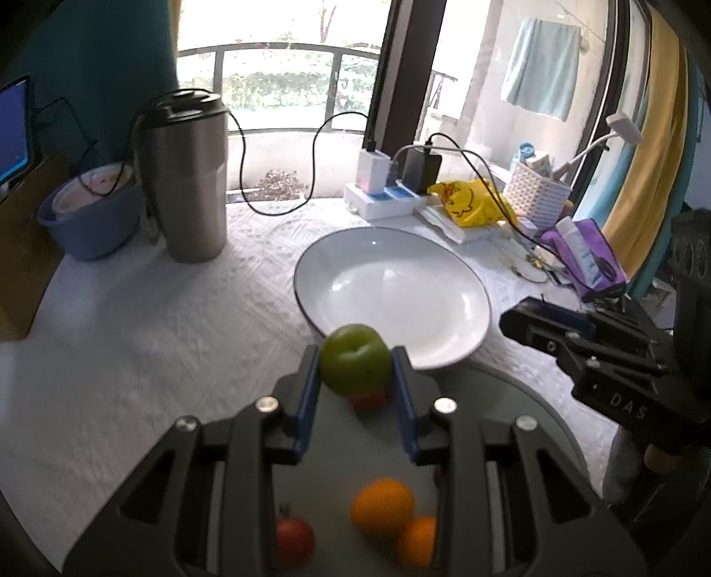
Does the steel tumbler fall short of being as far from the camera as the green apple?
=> no
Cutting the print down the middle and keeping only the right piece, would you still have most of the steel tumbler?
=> no
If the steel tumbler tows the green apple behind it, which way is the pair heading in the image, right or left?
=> left
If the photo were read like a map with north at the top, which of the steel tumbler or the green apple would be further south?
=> the green apple
